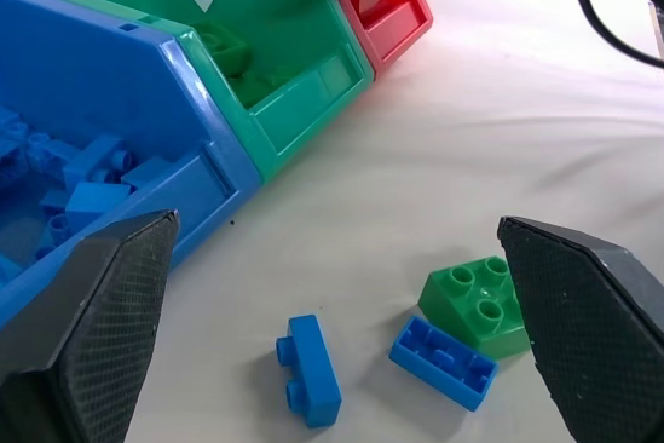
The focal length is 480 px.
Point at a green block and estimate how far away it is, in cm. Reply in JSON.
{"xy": [469, 298], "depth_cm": 17.6}
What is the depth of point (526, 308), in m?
0.092
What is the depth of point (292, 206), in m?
0.228
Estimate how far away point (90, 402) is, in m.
0.062
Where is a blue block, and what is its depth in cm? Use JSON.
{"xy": [423, 350], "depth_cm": 16.6}
